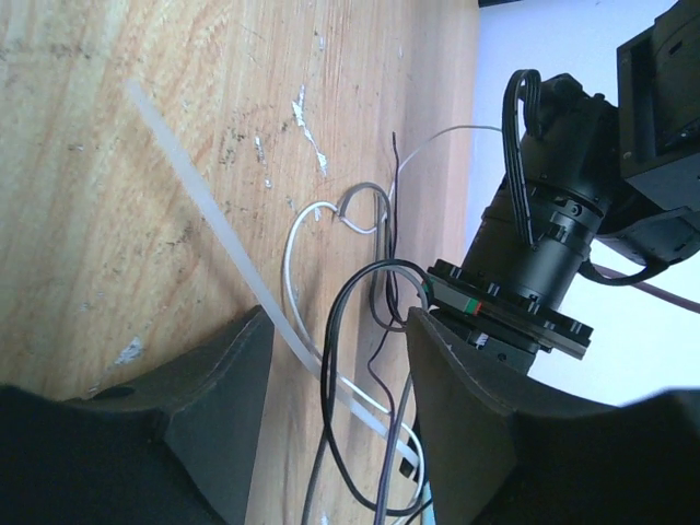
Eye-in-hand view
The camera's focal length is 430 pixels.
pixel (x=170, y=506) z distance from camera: 7 cm
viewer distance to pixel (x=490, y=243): 23 cm
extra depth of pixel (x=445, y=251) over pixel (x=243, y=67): 35 cm
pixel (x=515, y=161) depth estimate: 19 cm
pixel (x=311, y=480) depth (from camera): 20 cm
